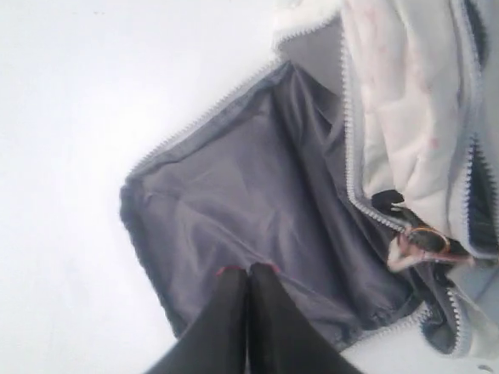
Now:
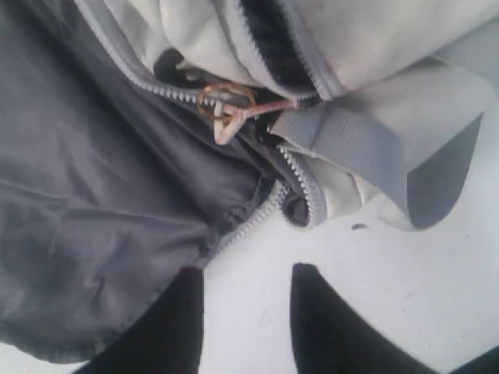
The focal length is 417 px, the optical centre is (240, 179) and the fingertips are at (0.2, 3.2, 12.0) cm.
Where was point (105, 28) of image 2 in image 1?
[355, 165]
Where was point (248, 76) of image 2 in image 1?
[448, 230]
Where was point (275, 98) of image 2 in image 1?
[462, 251]
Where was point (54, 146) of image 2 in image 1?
[270, 219]
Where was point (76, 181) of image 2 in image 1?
[275, 248]
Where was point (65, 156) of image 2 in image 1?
[274, 228]
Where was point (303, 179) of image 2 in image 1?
[459, 318]
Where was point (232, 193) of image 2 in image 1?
[383, 298]
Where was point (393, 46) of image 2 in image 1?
out of view
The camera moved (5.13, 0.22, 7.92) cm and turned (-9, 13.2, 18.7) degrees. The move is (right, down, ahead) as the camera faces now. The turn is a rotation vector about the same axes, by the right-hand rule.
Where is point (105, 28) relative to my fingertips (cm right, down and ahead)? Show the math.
In image 1: (355, 165)
Lens distortion: small
Corrected for the turn = (355, 165) rotated by (9, -13.2, -18.7) degrees = (238, 80)
Disparity in x = 238 - 105 = 133 px
Pixels from centre = 238 - 240 = -2 px
Depth = (focal length × move right - pixels from centre × move ahead) / disparity = (417 × 5.13 - (-2) × 7.92) / 133 = (2139.21 - (-15.84)) / 133 = 2155.05 / 133 = 16.2 cm
Right of the camera = (x - centre x) × depth / focal length = (105 - 240) × 16.2 / 417 = -5.2 cm
Down from the camera = (y - centre y) × depth / focal length = (28 - 179) × 16.2 / 417 = -5.9 cm
Offset = (right, down, depth) - fingertips = (-5.2, -5.9, 16.2) - (0.2, 3.2, 12.0) = (-5.4, -9.1, 4.2) cm
Would closing now pinch that exact spot? no
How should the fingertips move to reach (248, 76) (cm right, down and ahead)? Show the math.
In image 1: (448, 230)
Lens distortion: small
Corrected for the turn = (448, 230) rotated by (9, -13.2, -18.7) degrees = (335, 115)
Disparity in x = 335 - 248 = 87 px
Pixels from centre = 335 - 240 = 95 px
Depth = (focal length × move right - pixels from centre × move ahead) / disparity = (417 × 5.13 - 95 × 7.92) / 87 = (2139.21 - 752.4) / 87 = 1386.81 / 87 = 15.9 cm
Right of the camera = (x - centre x) × depth / focal length = (248 - 240) × 15.9 / 417 = 0.3 cm
Down from the camera = (y - centre y) × depth / focal length = (76 - 179) × 15.9 / 417 = -3.9 cm
Offset = (right, down, depth) - fingertips = (0.3, -3.9, 15.9) - (0.2, 3.2, 12.0) = (0.1, -7.1, 3.9) cm
Would closing now pinch that exact spot? no
